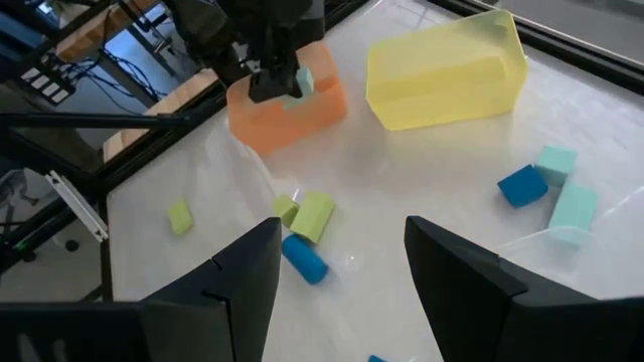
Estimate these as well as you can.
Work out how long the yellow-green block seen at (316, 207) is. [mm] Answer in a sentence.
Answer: The length of the yellow-green block seen at (316, 207) is about 62 mm.
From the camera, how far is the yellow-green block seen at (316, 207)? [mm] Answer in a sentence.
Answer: Looking through the camera, the yellow-green block seen at (316, 207) is about 419 mm away.
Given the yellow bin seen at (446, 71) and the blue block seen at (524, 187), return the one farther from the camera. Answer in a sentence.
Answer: Comparing how far the yellow bin seen at (446, 71) and the blue block seen at (524, 187) are from the camera, the farther is the yellow bin.
